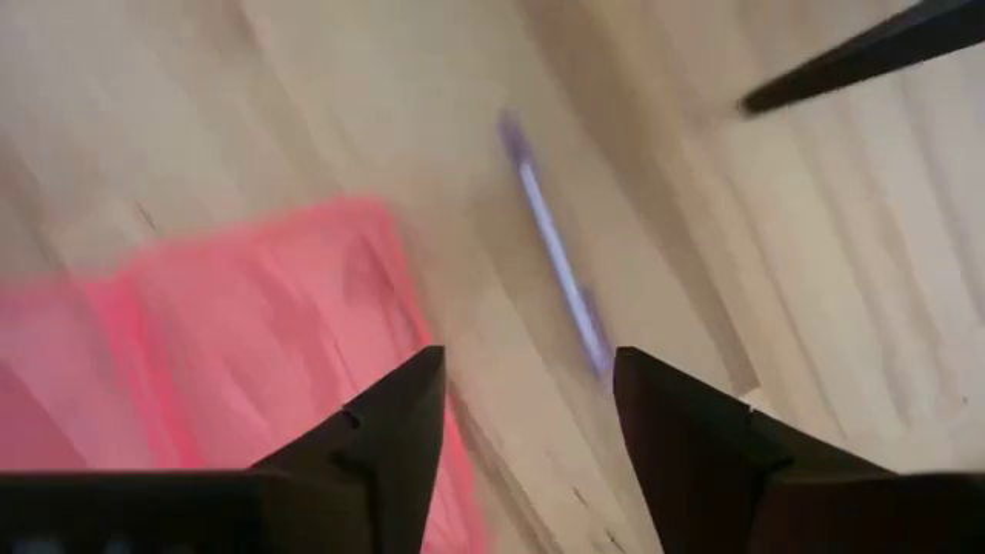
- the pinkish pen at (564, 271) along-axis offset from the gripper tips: 131 mm
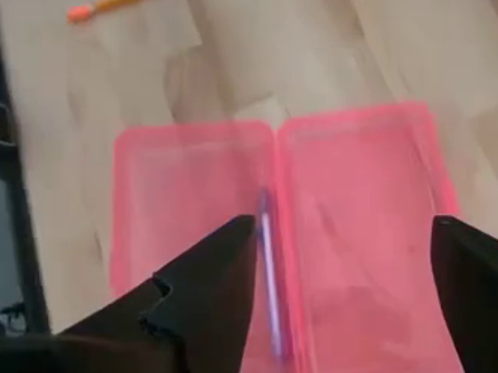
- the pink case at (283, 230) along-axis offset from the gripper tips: 247 mm
